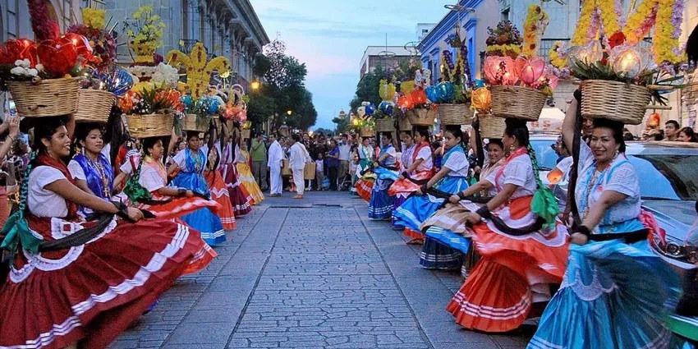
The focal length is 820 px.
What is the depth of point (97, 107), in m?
6.72
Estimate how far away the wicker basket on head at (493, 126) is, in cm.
870.3
